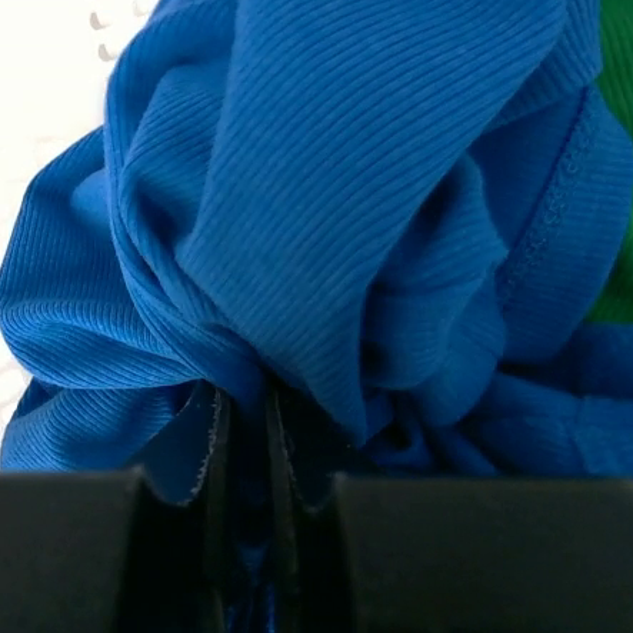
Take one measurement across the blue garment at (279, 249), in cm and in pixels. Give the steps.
True size ≈ 13.4 cm
Opposite edges: (9, 249), (617, 249)
Size in the image = 617 - 9 = 608 px
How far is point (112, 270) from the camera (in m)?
0.13
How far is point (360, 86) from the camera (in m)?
0.08
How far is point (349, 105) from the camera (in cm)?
8.3
